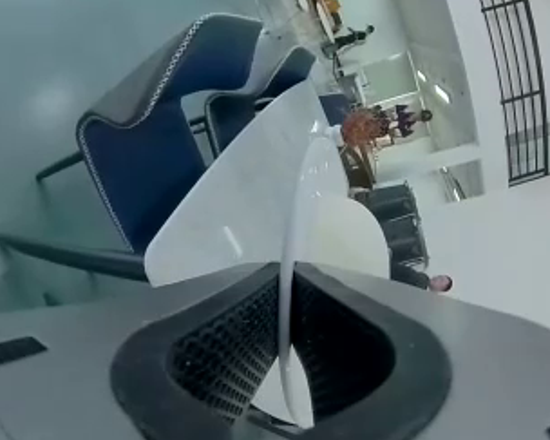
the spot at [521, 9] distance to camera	2330 mm
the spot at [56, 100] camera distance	806 mm
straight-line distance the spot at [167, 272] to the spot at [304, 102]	851 mm
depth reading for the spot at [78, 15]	835 mm
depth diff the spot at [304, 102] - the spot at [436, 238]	-3008 mm
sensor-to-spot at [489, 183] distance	4199 mm
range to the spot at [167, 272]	372 mm
